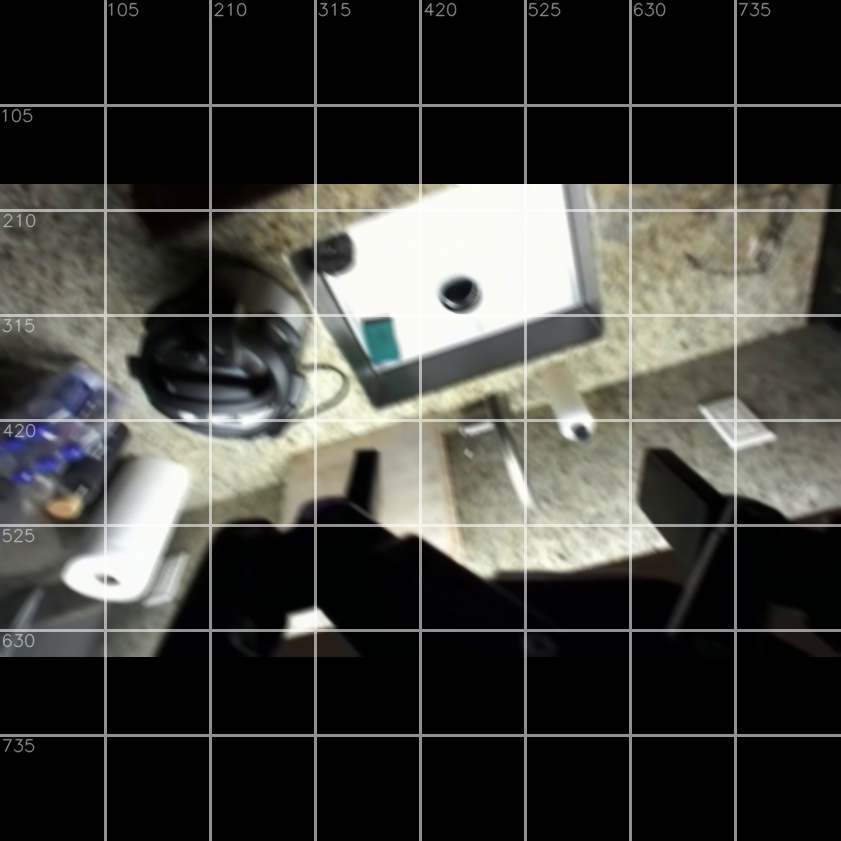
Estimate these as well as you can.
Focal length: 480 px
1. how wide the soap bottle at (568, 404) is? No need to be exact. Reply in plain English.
0.07 metres or so.
